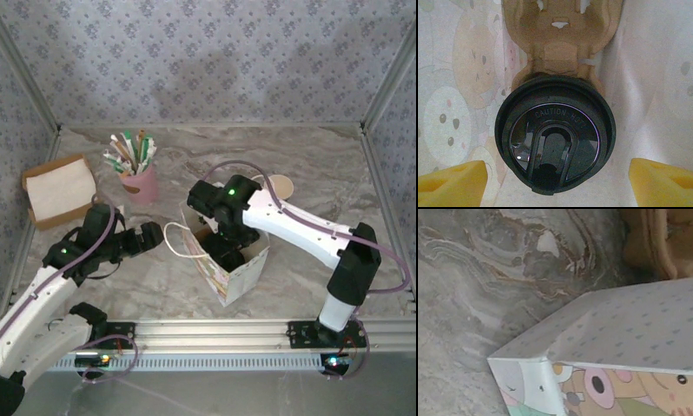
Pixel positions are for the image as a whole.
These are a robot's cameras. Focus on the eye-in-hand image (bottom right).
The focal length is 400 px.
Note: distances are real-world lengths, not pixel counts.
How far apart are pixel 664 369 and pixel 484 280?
143mm

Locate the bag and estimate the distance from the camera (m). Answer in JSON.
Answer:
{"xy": [675, 212], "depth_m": 0.382}

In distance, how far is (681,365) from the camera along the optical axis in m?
0.156

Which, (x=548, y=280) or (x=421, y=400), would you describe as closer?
(x=421, y=400)

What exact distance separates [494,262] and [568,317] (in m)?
0.061

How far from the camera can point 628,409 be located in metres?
0.177

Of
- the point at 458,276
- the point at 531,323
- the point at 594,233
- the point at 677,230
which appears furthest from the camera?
the point at 677,230

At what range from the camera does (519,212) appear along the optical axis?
0.285m

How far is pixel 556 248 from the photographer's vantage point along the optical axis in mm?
308

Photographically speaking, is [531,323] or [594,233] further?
[594,233]

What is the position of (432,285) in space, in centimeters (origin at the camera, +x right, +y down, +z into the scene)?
(-7.5, -1.7, 23.6)

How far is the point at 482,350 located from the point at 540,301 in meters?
0.062

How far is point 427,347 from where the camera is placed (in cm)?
23.0

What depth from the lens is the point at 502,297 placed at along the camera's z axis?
0.889ft

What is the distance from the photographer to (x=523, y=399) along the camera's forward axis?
23.9 cm

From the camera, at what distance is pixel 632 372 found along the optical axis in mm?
169

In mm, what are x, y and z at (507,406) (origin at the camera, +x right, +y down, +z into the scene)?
(-32, 63, 261)

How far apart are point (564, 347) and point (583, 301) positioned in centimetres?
8.1
